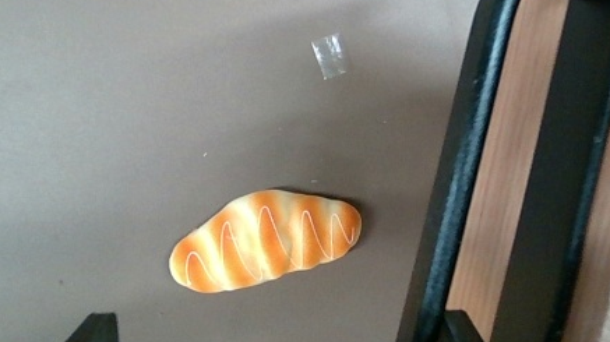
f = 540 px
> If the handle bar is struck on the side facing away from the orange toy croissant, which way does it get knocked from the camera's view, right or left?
left
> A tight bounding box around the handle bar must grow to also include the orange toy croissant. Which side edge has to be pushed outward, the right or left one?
left
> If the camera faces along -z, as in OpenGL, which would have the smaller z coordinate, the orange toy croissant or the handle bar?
the orange toy croissant
